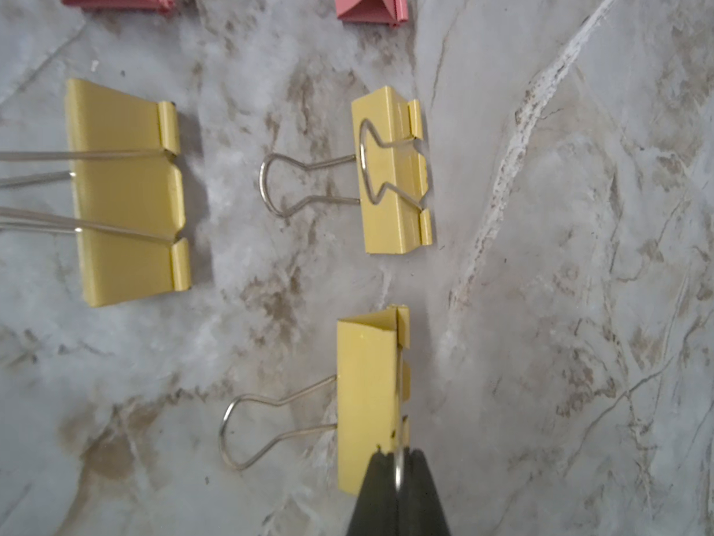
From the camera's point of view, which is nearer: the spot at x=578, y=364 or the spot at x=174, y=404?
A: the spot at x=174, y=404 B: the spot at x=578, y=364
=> A
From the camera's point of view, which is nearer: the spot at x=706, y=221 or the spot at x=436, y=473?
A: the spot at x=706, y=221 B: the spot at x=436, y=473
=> B
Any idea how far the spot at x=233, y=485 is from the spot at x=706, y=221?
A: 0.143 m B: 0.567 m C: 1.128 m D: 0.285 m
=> D
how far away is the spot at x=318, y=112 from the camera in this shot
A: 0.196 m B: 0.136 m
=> B
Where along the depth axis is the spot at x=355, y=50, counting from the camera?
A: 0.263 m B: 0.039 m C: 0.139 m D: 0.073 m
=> C
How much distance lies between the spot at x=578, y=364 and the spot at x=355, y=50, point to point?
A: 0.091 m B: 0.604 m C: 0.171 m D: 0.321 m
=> C
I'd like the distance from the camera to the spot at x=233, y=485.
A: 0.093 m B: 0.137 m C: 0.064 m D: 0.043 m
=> B
